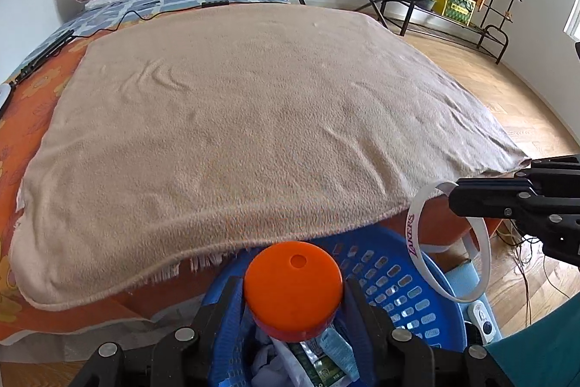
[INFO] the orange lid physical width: 1.7 inches
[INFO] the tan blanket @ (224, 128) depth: 8.8 inches
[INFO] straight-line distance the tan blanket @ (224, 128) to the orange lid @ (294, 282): 6.5 inches
